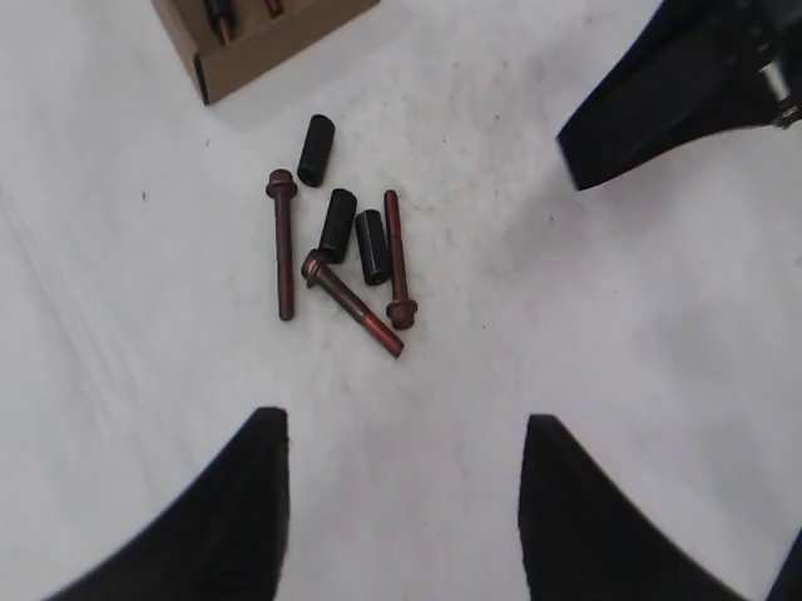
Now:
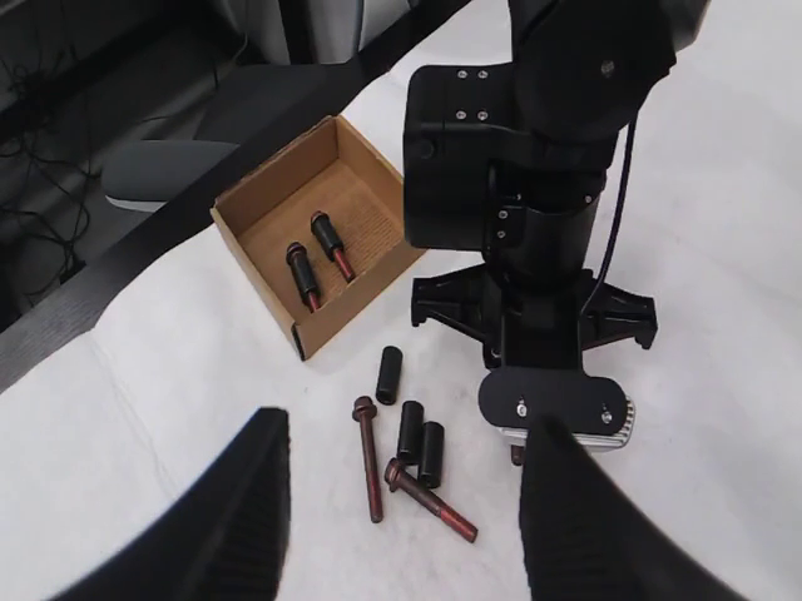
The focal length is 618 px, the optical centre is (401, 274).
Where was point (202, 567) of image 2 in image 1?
on the gripper
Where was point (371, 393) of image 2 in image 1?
[292, 168]
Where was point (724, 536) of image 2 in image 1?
[662, 381]
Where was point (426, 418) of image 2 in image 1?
[359, 210]
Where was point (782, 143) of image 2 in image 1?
out of view
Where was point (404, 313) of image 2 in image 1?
[341, 77]
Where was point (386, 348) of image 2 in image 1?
[315, 117]
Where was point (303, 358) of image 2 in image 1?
[207, 102]
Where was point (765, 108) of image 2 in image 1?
out of view
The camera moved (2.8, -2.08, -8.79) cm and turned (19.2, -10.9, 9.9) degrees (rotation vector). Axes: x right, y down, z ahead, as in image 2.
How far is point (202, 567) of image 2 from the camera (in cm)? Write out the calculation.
Same point in image 1: it moves with the camera, so can't triangulate
Depth by eye ~ 7.4 cm
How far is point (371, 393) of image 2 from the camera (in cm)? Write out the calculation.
Same point in image 1: (292, 168)
Lens distortion: small
Corrected for the turn = (292, 168) rotated by (-19.2, 10.9, -9.9) degrees = (413, 387)
Parallax in x = 413 - 371 = 42 px
Pixels from centre = 413 - 401 = 12 px
Depth = (focal length * move right - pixels from centre * move ahead) / parallax = (618 * 2.8 - 12 * (-8.79)) / 42 = (1730.4 - (-105.48)) / 42 = 1835.88 / 42 = 43.7 cm
